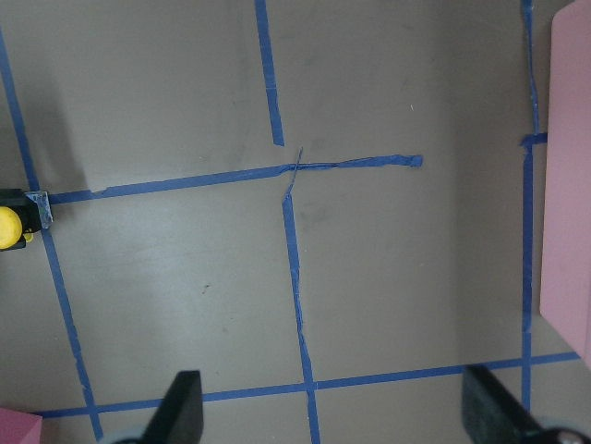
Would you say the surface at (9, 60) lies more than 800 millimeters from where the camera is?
No.

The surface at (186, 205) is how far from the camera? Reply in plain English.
Roughly 423 millimeters.

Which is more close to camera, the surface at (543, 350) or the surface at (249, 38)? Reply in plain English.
The surface at (249, 38), by the look of it.

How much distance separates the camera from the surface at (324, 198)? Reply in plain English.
Looks like 421 millimeters.

